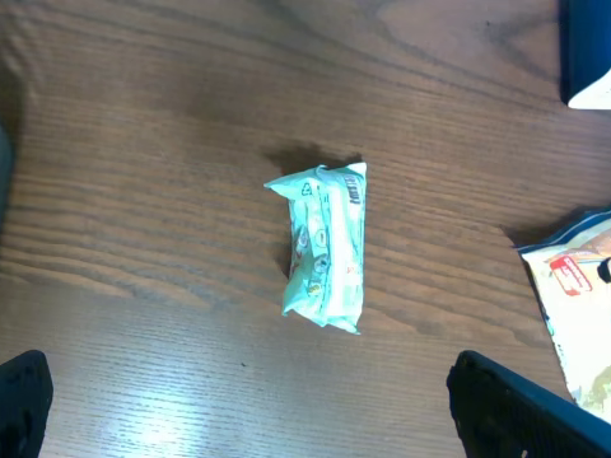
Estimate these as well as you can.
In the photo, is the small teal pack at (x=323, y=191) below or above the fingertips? above
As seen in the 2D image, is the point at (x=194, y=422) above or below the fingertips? below
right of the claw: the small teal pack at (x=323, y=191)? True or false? true
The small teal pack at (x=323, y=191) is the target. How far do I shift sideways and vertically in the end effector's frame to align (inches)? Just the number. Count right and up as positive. 2, -1
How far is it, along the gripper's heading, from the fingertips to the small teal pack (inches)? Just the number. 8
